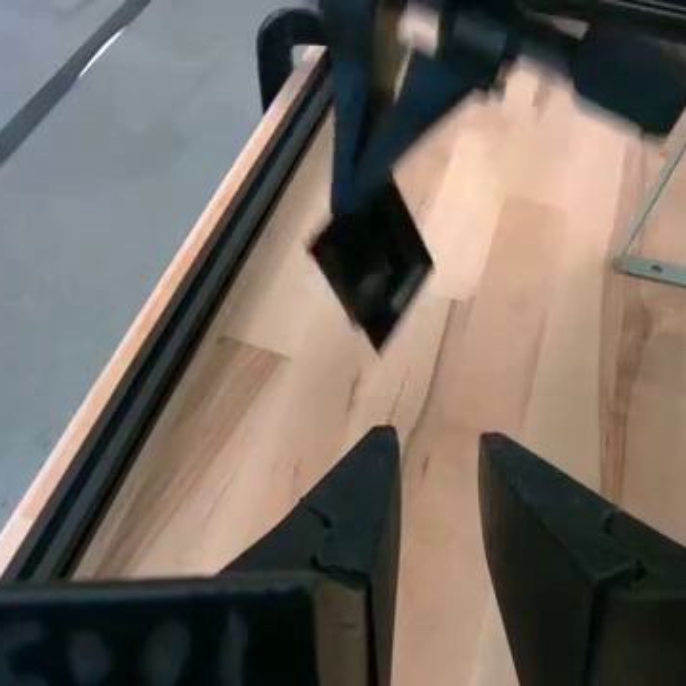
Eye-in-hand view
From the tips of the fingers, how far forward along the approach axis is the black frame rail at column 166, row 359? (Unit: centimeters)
Approximately 20.2 centimeters.

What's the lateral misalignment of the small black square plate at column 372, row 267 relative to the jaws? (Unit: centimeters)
1.8 centimeters left.

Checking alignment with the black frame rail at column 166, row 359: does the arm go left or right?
Left.

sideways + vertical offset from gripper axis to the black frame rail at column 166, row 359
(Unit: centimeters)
12.7 centimeters left and 5.9 centimeters down.

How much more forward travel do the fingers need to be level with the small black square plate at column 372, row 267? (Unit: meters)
Approximately 0.160 meters.

